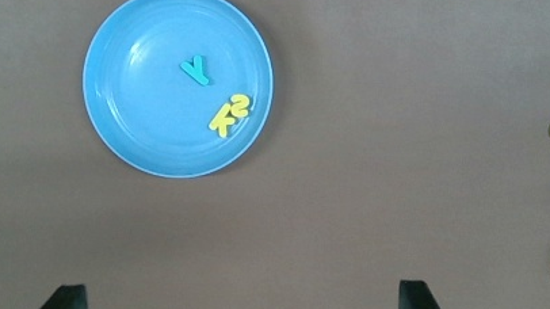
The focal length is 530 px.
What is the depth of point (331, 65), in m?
0.568
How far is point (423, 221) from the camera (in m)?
0.579
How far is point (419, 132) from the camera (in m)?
0.572
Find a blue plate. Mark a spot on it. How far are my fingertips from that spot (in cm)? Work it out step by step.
Where the fingertips would meet: pixel (246, 292), depth ≈ 16.4 cm
Blue plate: pixel (153, 107), depth ≈ 56.7 cm
Ahead = object depth − fingertip depth = 56.7 − 16.4 = 40.3 cm
Right of the fingertips ≈ -12.5 cm
Down from the fingertips ≈ -4.8 cm
Total distance = √(ahead² + right² + down²) = √(40.3² + (-12.5)² + (-4.8)²) = 42.5 cm
